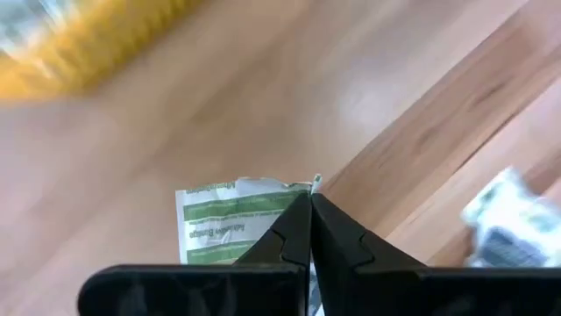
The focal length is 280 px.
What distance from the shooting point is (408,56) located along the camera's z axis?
0.145 m

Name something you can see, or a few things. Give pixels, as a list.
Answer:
- strip (298, 190)

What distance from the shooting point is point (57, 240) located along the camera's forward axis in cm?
13.6

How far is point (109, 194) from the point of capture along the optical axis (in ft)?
0.450

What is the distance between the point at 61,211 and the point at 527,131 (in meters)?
0.244

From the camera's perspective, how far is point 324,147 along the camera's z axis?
0.144 meters

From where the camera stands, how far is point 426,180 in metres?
0.150

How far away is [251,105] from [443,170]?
107 mm

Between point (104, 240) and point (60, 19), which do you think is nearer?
point (60, 19)

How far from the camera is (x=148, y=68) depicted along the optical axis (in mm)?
135

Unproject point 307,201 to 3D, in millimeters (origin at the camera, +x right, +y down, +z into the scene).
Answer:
(8, 14, 96)

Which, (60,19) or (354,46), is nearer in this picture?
(60,19)

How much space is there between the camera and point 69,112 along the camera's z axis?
0.133m

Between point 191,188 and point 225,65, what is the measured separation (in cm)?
6.2

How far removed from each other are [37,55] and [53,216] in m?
0.082

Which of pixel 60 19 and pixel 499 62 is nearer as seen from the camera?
pixel 60 19

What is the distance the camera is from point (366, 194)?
0.484 ft

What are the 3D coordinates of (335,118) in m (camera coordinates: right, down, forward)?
(0.027, -0.021, 0.144)
